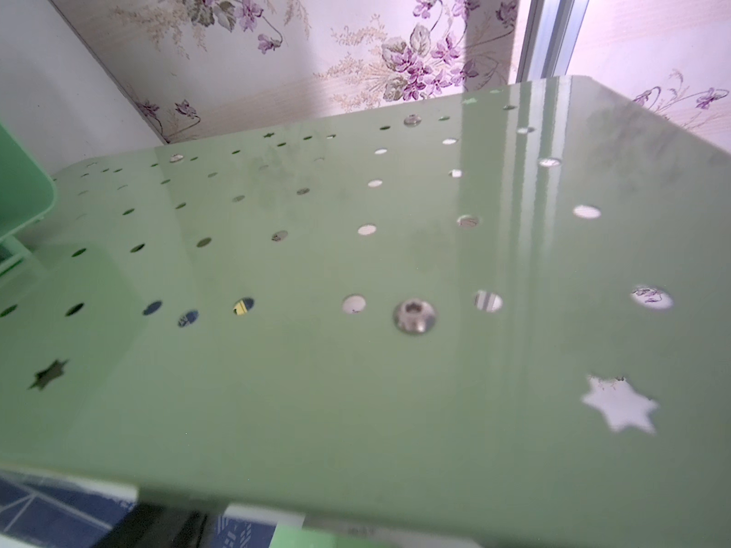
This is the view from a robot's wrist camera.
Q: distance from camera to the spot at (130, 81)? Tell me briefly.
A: About 0.30 m.
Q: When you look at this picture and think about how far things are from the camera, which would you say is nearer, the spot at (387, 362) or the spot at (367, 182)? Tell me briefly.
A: Closer: the spot at (387, 362)
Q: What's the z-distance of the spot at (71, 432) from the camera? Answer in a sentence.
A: It's roughly 0.06 m from the lens.
